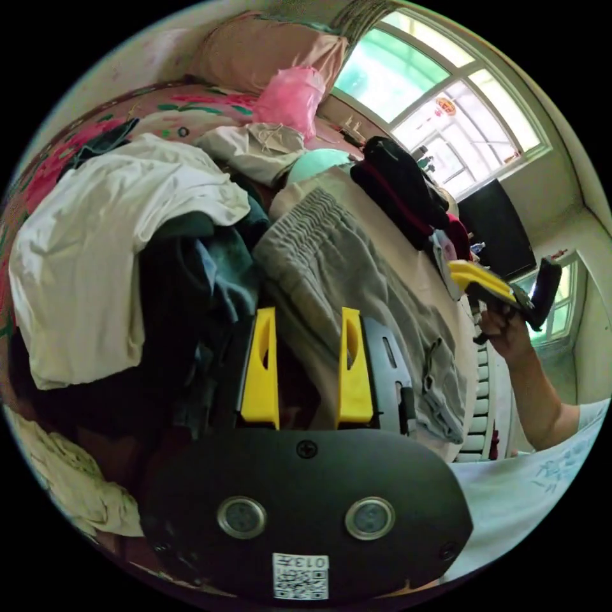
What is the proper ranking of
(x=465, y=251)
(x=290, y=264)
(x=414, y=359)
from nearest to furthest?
(x=290, y=264) < (x=414, y=359) < (x=465, y=251)

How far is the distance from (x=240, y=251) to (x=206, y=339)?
0.142 metres

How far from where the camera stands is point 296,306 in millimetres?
265

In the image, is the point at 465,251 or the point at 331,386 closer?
the point at 331,386

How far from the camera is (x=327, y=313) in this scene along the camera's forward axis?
259 mm

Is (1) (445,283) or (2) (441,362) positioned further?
(1) (445,283)

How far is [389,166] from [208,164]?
2.058ft

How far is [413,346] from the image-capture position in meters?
0.416

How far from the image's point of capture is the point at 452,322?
76.0 centimetres

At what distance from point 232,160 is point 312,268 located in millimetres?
493

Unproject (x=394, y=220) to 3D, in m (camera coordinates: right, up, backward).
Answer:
(0.364, 0.386, -0.655)

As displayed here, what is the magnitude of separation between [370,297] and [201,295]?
28.2 centimetres

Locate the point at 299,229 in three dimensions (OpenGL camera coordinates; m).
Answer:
(-0.014, 0.132, -0.268)

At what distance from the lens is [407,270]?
574 millimetres

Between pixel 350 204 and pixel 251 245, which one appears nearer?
pixel 251 245

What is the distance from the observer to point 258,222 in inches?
11.12

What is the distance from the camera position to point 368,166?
0.534m

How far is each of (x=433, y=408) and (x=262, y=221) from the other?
2.124 ft

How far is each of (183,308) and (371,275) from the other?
31.4 centimetres

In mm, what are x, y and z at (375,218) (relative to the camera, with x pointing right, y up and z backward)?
(238, 332, -567)

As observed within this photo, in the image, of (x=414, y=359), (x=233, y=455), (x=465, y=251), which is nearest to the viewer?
(x=233, y=455)

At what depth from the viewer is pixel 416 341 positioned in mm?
420

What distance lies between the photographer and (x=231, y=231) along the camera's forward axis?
0.258 metres
